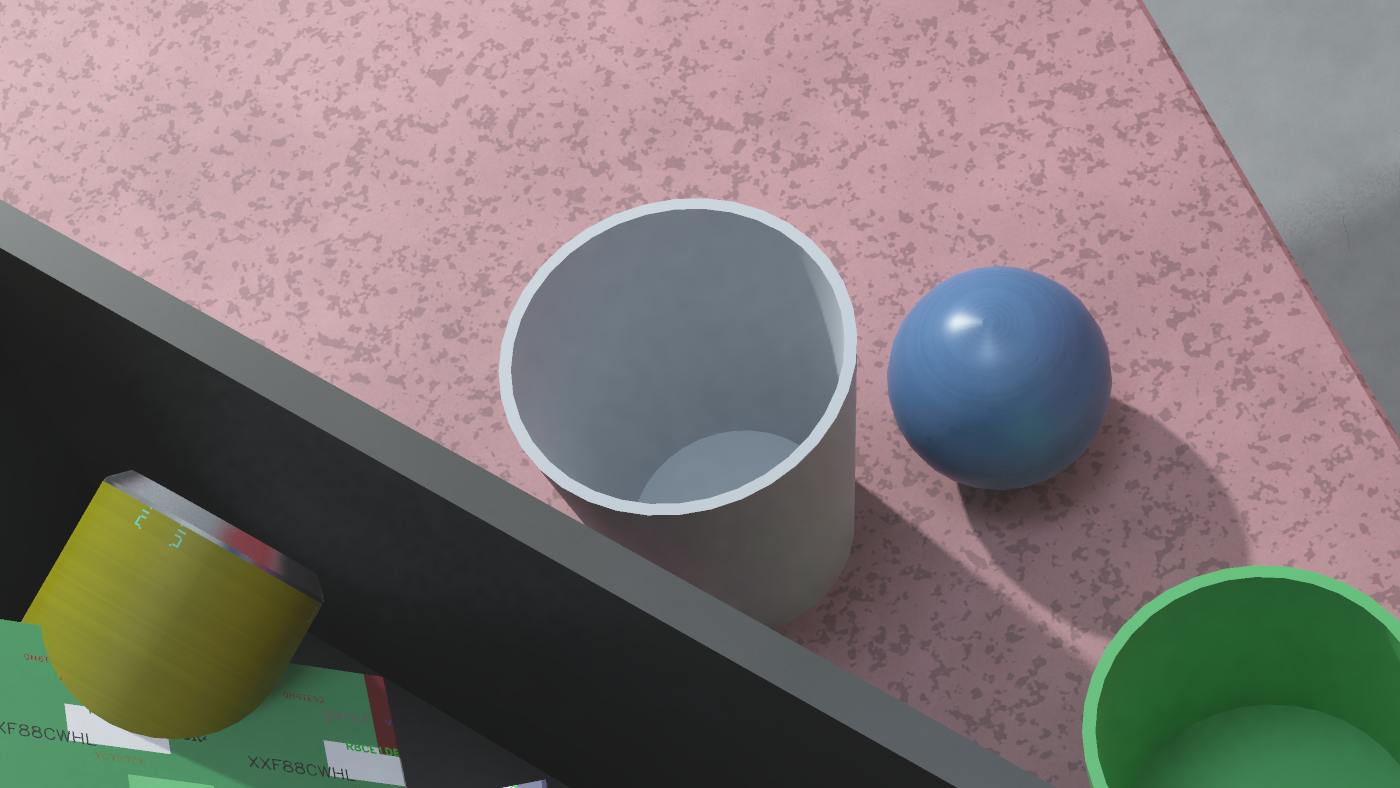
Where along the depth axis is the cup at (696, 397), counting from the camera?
about 96.3 centimeters
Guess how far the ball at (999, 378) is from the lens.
about 91.3 centimeters
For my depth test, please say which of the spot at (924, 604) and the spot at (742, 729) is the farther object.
the spot at (924, 604)
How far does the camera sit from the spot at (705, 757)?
about 83.3 centimeters
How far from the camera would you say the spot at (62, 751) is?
about 74.7 centimeters
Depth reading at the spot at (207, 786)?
about 75.8 centimeters
